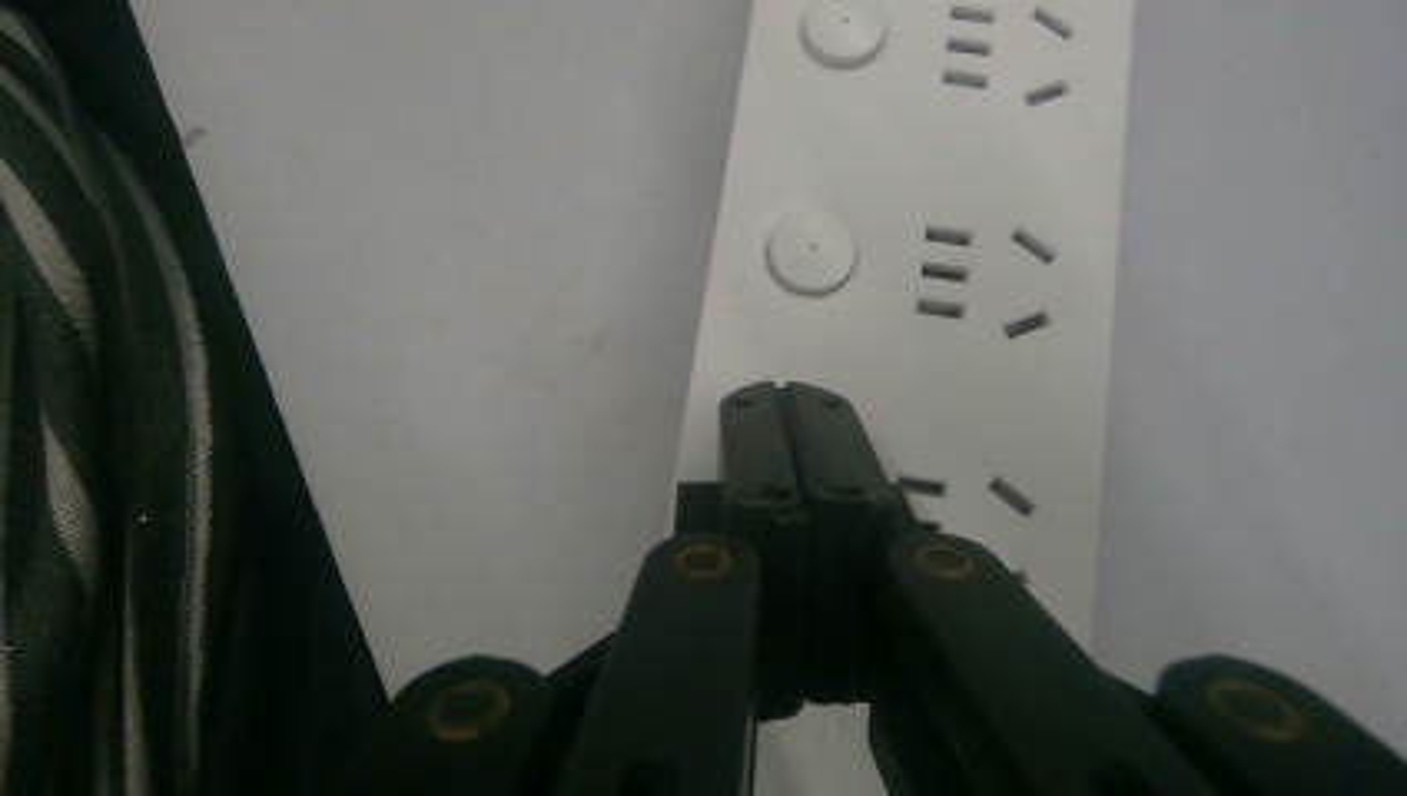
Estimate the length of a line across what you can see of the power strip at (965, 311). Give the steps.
Actual size ≈ 6.6 cm
Opposite edges: (709, 295), (1110, 321)
Apparent size = √((1110 − 709)² + (321 − 295)²) = 402 px
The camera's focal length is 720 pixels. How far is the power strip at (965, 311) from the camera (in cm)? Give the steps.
Depth = focal length × actual size / apparent size = 720 × 6.6 / 402 = 11.8 cm
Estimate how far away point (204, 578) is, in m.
0.189
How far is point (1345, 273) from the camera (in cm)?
15.3
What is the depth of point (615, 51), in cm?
16.2
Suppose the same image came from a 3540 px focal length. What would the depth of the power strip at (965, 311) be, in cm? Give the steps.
Depth = focal length × actual size / apparent size = 3540 × 6.6 / 402 = 58.1 cm
